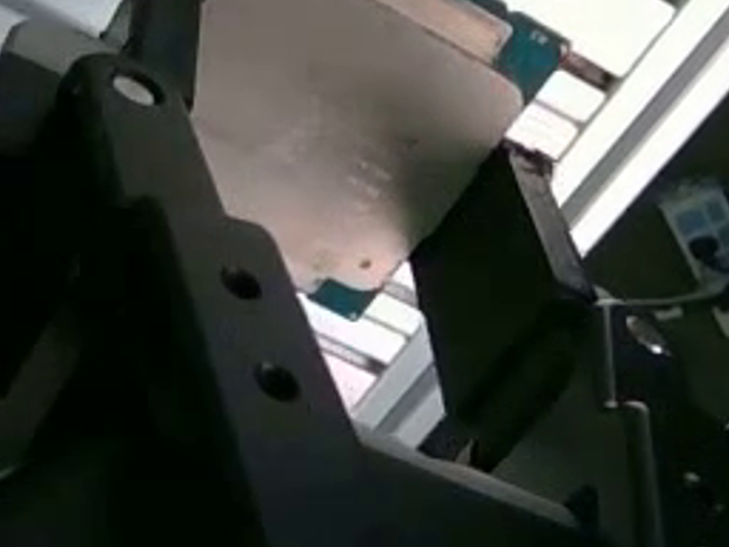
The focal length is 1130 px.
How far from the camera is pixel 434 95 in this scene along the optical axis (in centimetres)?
14.2

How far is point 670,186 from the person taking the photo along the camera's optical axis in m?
1.396

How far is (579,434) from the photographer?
0.360 ft

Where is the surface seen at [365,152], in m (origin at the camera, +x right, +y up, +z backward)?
(0.000, 0.016, -0.147)

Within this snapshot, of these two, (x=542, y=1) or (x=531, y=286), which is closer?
(x=531, y=286)

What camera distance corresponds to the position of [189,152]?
10.0 cm

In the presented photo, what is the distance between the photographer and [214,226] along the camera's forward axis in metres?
0.090

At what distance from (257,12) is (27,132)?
41 mm

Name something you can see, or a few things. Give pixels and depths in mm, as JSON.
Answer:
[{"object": "cpu", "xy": [348, 112], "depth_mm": 143}]

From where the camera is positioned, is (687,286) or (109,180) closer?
(109,180)

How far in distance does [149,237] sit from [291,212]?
0.218 ft

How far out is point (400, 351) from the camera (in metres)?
0.490

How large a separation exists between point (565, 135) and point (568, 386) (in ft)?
1.058

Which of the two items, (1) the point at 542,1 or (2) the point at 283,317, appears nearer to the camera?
(2) the point at 283,317

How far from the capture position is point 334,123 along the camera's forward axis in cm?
14.4

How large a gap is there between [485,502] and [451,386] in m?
0.048

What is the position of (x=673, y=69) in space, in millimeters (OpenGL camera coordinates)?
(111, 74, -414)

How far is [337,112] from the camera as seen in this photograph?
14.3 centimetres
